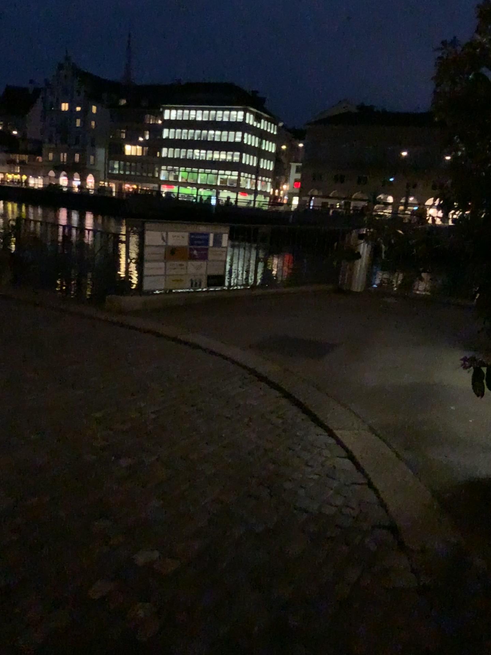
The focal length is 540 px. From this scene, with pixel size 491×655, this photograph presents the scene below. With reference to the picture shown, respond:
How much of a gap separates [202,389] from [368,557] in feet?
7.58

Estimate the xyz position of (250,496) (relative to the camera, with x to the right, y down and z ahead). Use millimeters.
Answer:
(30, 869, 2682)

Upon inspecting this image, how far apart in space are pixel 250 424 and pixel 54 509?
5.12 ft

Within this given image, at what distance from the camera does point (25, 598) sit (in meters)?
1.81

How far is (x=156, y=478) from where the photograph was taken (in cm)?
277

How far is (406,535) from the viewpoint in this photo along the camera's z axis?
244 centimetres

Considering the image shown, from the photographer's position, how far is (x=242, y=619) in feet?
5.94

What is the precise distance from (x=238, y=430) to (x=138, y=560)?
1.54 metres

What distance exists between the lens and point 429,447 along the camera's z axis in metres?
3.45

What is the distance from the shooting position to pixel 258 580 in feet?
6.66

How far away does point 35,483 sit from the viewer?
101 inches

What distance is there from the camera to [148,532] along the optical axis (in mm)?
2273

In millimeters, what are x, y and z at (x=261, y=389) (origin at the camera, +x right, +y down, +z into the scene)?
(135, 566, 4484)

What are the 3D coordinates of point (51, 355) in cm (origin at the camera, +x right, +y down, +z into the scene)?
(-174, 32, 489)

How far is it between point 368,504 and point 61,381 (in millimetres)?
2537

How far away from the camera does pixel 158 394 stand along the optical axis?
13.5 ft

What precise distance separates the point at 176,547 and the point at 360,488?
3.66ft
